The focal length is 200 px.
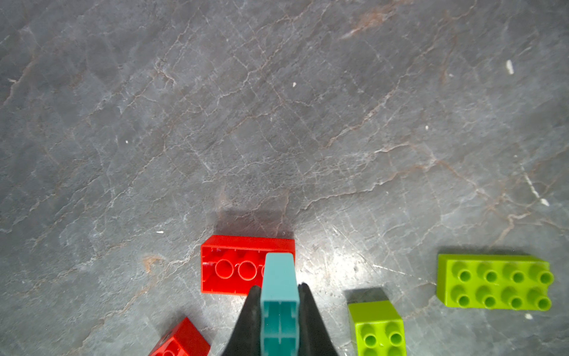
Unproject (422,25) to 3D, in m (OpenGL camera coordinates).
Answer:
(0.098, 0.096, -0.135)

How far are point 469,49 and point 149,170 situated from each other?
0.802ft

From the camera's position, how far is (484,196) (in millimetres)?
140

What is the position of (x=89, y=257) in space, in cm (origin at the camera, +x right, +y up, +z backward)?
(-16.0, -6.3, -16.7)

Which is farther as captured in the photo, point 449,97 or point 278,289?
point 449,97

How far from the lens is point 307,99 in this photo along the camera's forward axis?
144mm

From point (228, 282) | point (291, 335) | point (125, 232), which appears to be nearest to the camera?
point (291, 335)

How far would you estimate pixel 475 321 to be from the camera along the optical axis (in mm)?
147

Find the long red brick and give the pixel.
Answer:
(230, 268)

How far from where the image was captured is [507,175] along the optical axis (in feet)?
0.451

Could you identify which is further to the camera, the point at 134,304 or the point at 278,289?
the point at 134,304

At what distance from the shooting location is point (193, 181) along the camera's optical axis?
0.155m

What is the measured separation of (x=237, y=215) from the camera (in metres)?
0.155

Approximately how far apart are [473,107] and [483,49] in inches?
1.39

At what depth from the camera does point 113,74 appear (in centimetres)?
15.4

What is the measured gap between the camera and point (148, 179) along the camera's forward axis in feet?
0.519

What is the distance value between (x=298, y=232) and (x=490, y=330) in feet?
0.511

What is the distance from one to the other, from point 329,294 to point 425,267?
0.073 m
